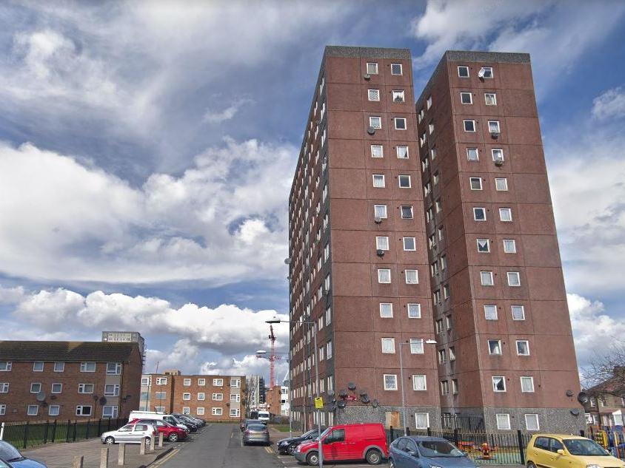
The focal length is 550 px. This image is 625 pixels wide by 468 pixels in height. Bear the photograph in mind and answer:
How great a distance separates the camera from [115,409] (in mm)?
71438

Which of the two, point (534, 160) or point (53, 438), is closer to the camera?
point (53, 438)

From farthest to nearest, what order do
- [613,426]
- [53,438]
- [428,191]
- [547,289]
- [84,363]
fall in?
1. [84,363]
2. [428,191]
3. [547,289]
4. [53,438]
5. [613,426]

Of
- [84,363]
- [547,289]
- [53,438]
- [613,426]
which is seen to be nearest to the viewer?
[613,426]

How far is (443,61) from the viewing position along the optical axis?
5403 cm

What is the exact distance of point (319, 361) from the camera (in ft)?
173

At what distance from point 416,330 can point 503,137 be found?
19859mm

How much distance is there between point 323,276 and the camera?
52.7 m

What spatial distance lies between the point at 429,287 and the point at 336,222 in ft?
32.4

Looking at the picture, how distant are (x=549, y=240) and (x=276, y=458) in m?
30.6

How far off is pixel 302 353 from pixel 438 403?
27569mm

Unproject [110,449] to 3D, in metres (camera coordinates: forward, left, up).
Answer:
(34.62, 12.71, -13.62)

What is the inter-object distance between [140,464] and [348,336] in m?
23.3

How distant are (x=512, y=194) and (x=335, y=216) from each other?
52.4 ft

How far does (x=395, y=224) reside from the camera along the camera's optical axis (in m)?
49.3

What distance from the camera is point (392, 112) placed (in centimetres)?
5278

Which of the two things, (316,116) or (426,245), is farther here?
(316,116)

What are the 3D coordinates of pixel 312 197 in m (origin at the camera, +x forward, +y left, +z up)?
(62.84, 0.04, 4.15)

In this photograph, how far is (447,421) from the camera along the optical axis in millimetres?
48094

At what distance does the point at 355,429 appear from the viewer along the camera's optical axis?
92.0 ft

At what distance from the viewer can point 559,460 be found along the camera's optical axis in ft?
63.0

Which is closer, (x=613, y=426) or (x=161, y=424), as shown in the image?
(x=613, y=426)

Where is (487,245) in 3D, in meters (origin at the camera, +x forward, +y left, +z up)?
(47.50, -15.13, -1.02)
